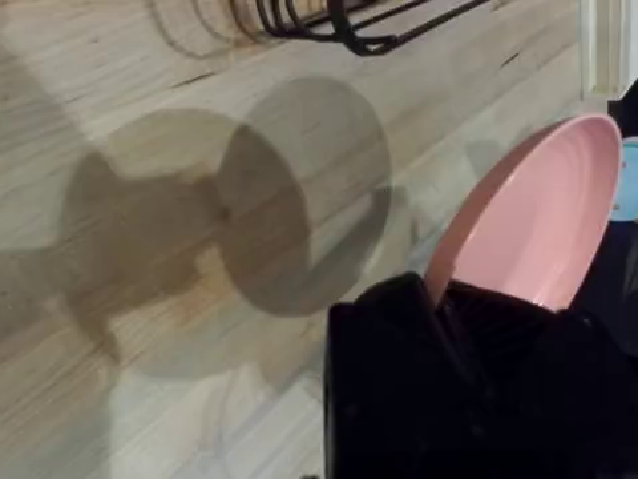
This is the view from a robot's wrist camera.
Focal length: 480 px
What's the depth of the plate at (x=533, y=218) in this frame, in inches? roughly 9.0 in
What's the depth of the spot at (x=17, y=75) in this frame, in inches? roughly 8.9 in
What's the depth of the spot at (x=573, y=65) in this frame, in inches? roughly 27.3 in
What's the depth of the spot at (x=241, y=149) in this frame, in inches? roughly 12.6 in
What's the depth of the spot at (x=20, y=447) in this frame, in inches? roughly 10.1 in
